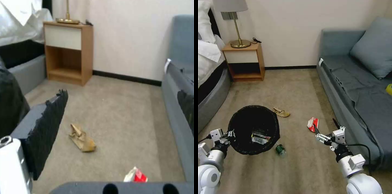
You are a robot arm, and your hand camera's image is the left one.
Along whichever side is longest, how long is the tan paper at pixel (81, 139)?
It measures roughly 16.0 centimeters.

